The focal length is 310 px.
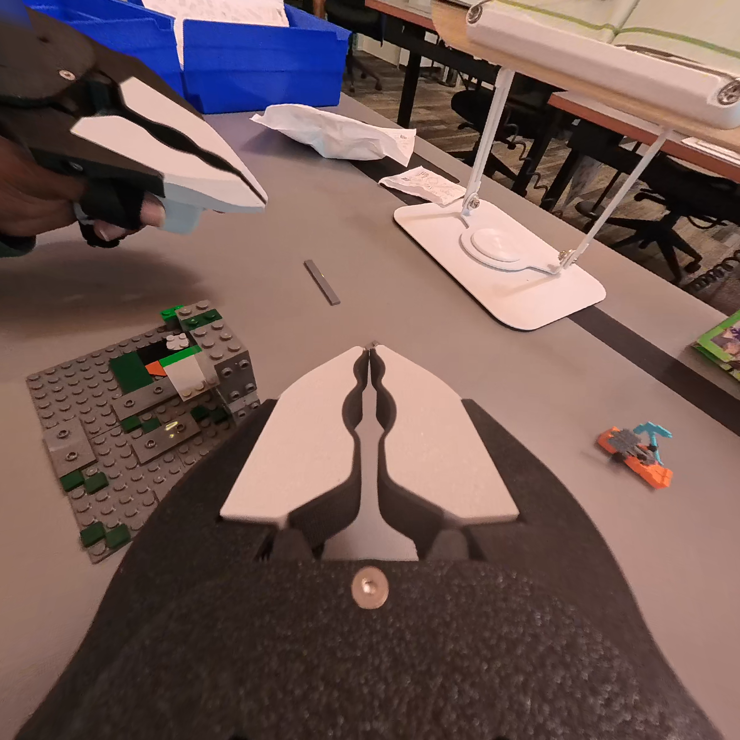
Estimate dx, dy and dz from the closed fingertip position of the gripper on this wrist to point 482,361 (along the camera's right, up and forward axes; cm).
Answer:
(9.4, -0.1, 11.6)

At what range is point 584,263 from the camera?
1.263 feet

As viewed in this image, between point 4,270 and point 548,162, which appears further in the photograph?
point 548,162

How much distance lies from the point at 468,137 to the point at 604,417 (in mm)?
3566

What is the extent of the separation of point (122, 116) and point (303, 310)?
15.5cm

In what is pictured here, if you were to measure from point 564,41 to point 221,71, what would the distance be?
0.478 metres

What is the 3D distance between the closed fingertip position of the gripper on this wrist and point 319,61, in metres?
0.651

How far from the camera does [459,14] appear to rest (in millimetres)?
270

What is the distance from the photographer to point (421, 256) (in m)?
0.339

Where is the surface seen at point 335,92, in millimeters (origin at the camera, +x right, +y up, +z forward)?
(-64, 525, 587)

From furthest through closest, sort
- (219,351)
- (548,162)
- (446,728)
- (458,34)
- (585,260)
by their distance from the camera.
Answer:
(548,162), (585,260), (458,34), (219,351), (446,728)

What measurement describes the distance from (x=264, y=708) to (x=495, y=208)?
51.0 centimetres

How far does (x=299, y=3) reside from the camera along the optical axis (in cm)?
370.8

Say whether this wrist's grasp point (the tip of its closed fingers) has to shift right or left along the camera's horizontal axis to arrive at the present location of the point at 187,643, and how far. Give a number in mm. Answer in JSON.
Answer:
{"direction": "left", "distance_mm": 26}

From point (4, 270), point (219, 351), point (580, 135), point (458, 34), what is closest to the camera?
point (219, 351)

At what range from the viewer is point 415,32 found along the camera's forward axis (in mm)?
1673

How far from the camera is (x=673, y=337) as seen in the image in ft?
1.050

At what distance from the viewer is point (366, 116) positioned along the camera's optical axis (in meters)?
0.598

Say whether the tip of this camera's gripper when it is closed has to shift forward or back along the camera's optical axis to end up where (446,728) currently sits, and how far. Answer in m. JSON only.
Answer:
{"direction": "back", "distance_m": 0.107}

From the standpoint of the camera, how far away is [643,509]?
20.2 cm

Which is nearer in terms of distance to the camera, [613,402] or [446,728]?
[446,728]

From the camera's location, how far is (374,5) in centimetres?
162.3

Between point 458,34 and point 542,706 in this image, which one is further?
point 458,34

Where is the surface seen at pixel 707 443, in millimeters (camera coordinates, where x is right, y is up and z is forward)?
(265, -58, 243)

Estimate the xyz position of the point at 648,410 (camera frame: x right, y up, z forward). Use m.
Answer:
(0.229, -0.033, 0.255)

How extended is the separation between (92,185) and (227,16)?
0.640 m

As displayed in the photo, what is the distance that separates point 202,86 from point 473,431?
0.635 metres
